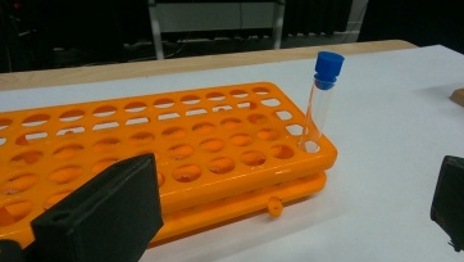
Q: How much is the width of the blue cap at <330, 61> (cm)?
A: about 1.4 cm
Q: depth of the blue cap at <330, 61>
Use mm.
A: about 164 mm
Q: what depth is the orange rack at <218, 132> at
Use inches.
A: about 8.3 in
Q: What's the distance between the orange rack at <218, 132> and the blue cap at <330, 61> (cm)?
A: about 9.6 cm
